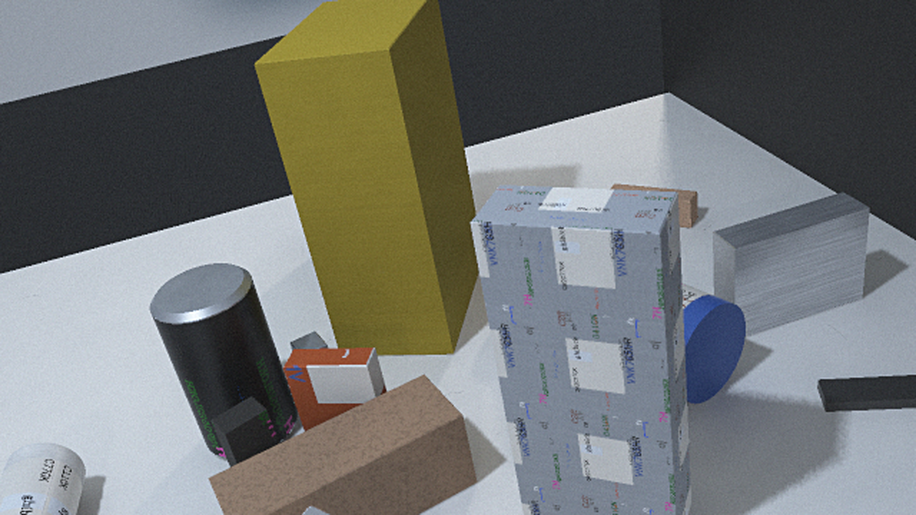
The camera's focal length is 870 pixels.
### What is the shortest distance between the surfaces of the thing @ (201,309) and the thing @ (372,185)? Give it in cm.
5.9

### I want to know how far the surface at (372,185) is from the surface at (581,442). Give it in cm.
23.4

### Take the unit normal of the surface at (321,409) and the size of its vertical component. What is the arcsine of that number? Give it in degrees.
0

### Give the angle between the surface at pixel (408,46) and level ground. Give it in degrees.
90

